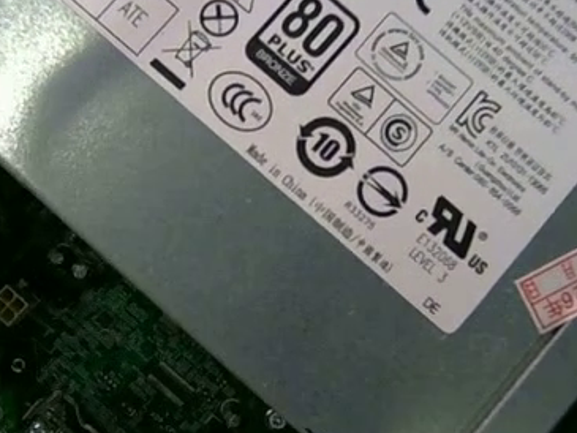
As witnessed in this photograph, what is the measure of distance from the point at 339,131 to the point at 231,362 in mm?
29

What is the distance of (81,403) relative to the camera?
201 millimetres

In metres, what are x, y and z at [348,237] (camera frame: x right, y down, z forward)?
(0.007, 0.002, 0.073)

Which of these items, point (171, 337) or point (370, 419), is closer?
point (370, 419)

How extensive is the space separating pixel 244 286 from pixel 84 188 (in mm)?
21

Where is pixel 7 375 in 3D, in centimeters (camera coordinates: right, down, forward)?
(-9.3, 5.3, 19.8)

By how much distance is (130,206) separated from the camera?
2.73 inches

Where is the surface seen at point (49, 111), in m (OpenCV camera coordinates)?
(-0.027, -0.012, 0.069)

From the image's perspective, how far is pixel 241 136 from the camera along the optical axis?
72 mm

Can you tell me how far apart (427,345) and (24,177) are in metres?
0.05

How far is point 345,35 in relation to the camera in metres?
0.07

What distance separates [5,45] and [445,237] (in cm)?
5.5

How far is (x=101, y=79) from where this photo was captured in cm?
7.0

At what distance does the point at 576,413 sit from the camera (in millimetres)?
238

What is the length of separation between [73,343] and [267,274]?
15.2 centimetres

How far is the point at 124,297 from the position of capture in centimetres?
20.6

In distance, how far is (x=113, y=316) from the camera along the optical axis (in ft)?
0.67

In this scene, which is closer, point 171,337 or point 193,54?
point 193,54

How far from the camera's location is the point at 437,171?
7.5 centimetres

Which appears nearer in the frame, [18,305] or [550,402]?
[550,402]
